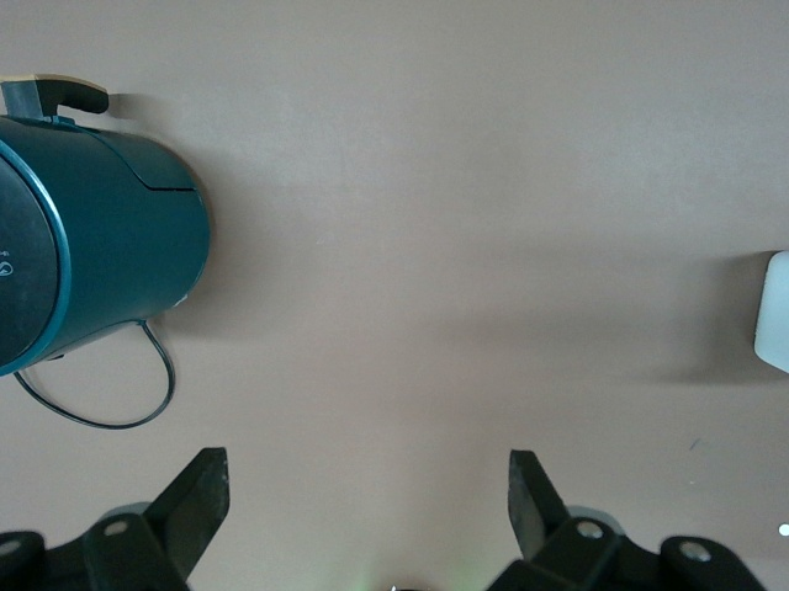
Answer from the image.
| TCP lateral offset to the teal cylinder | left by 235 mm |
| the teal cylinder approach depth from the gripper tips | 240 mm |
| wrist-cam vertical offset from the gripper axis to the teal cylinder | up by 95 mm |
